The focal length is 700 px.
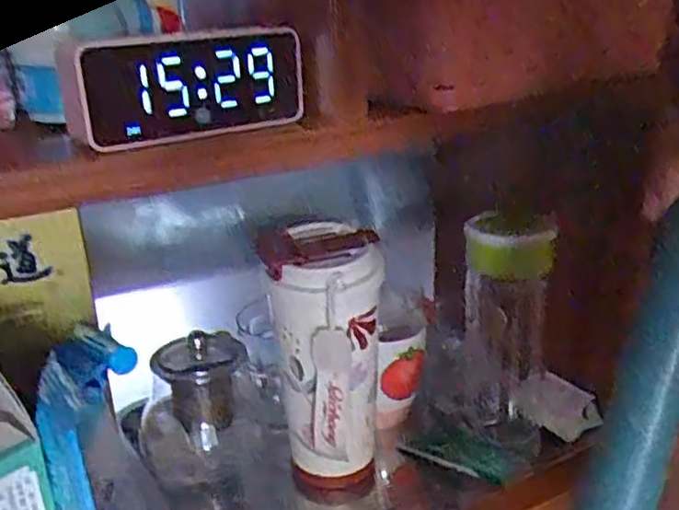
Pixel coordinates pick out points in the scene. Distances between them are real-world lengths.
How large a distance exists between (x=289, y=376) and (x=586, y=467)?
24.5cm

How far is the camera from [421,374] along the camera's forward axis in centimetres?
60.0

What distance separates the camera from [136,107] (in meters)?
0.351

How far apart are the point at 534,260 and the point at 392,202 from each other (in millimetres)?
223

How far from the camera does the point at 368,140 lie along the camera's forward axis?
0.411 m

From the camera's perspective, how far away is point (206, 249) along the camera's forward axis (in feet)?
2.212

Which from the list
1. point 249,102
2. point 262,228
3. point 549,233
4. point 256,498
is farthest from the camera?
point 262,228

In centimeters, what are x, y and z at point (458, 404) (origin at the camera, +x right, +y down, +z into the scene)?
(10.7, 13.4, 62.7)

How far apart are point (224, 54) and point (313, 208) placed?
1.007ft

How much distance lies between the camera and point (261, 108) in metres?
0.390

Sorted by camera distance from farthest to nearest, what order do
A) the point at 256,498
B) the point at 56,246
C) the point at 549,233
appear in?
1. the point at 256,498
2. the point at 549,233
3. the point at 56,246

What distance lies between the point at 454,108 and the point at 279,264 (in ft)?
0.518

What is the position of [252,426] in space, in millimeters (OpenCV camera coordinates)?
(-76, 150, 614)

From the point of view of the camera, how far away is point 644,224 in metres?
0.549

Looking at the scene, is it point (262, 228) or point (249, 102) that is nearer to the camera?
point (249, 102)

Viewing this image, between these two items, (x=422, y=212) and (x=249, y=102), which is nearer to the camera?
(x=249, y=102)

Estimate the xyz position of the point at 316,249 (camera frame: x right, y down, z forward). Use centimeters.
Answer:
(-1.7, -0.4, 49.9)

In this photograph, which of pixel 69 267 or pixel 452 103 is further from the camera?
pixel 69 267

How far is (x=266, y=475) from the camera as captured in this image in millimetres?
614

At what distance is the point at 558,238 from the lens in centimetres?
52.2

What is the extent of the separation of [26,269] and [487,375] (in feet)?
1.289

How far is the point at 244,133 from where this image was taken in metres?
0.391

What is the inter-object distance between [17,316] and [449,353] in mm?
345
